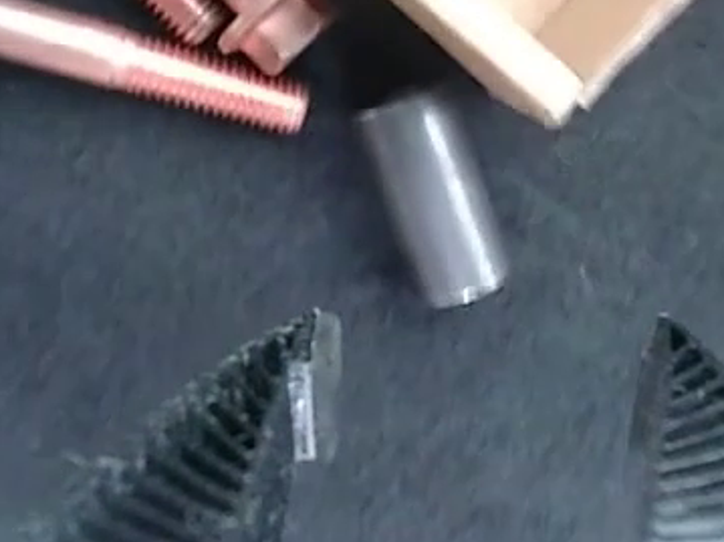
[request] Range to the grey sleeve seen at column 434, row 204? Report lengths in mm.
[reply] 160 mm
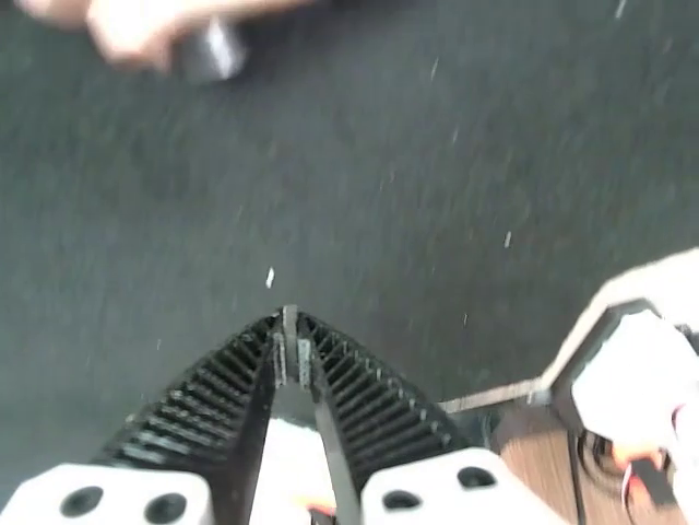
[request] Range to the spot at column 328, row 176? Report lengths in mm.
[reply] 144 mm
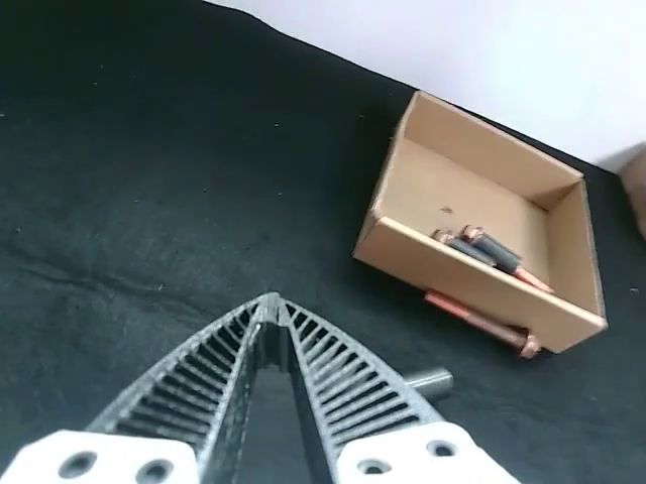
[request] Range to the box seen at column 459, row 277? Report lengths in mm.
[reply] 246 mm
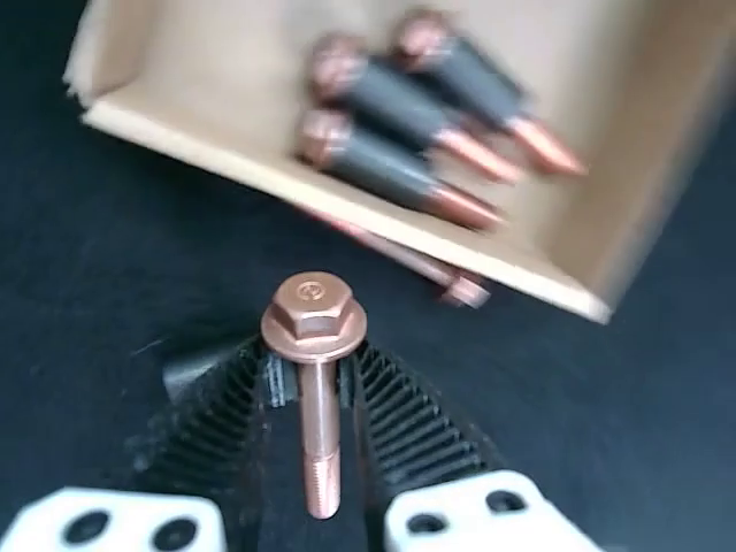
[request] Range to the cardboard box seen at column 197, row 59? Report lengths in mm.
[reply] 144 mm
